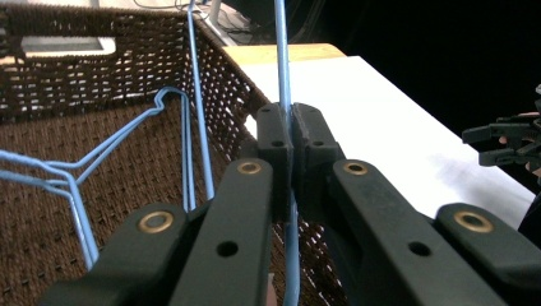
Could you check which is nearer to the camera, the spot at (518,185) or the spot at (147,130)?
the spot at (147,130)
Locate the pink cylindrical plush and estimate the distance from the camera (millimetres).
not in the image
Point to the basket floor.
(128,191)
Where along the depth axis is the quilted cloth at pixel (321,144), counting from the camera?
no quilted cloth in this image
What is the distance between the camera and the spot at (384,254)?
53 mm
